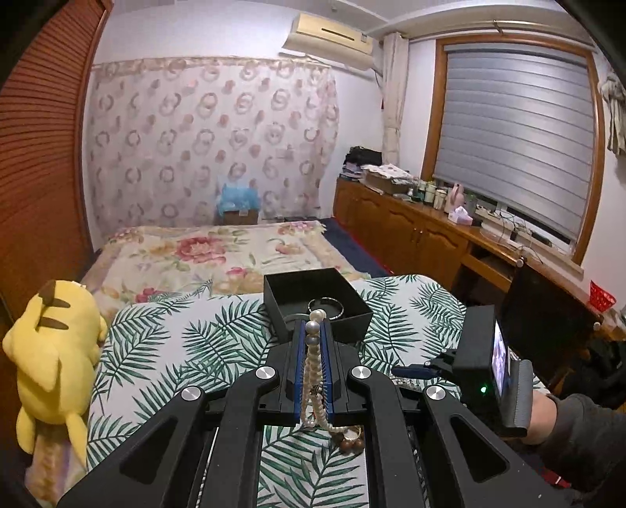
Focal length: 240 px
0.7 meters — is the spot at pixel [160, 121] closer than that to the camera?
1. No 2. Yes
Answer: 1. No
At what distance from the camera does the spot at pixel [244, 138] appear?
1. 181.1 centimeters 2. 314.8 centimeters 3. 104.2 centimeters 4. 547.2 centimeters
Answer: 1. 181.1 centimeters
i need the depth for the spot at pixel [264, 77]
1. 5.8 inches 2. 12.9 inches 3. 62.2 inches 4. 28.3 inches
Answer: 3. 62.2 inches
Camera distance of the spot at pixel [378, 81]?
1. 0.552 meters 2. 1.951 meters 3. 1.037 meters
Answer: 2. 1.951 meters
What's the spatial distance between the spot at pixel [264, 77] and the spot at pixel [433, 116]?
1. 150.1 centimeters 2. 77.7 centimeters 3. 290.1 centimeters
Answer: 1. 150.1 centimeters
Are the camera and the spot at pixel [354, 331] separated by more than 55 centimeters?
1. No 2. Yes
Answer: 1. No
